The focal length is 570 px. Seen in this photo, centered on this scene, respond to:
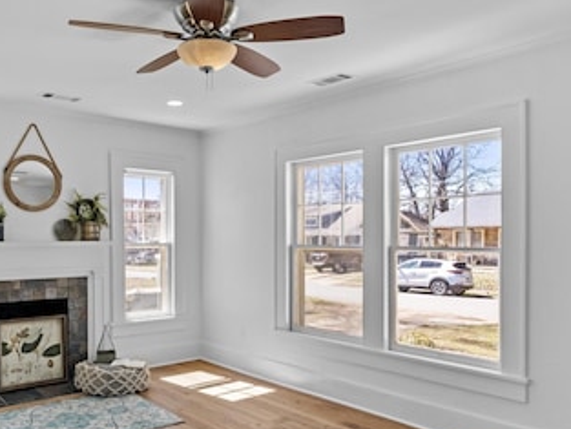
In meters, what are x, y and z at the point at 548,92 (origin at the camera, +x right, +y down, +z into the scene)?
(1.51, -0.71, 3.54)

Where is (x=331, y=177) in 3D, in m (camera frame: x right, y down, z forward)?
(0.37, -0.30, 4.92)

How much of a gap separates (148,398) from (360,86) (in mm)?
2986

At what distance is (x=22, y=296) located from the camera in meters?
4.71

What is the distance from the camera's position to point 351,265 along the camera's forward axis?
15.6 feet

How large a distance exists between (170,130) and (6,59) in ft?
7.92

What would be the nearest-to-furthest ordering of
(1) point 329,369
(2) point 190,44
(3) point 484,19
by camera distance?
1. (2) point 190,44
2. (3) point 484,19
3. (1) point 329,369

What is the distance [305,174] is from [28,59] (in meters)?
2.52

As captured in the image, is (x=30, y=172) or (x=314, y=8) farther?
(x=30, y=172)

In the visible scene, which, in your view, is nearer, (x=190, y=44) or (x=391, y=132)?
(x=190, y=44)

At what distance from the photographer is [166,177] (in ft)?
19.3

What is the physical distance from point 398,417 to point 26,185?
11.7ft

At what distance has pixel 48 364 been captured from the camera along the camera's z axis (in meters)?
4.85

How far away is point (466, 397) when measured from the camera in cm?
387

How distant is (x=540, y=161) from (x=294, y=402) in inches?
100

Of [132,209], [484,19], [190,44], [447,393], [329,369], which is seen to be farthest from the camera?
[132,209]

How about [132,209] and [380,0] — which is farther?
[132,209]

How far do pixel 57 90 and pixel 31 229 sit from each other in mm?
1306

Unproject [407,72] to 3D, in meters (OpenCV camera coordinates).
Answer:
(0.82, -0.98, 4.10)

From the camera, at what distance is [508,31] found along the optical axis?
3380 mm

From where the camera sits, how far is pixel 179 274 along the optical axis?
589cm

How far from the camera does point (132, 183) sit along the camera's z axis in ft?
18.5

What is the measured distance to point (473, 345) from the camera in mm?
3942
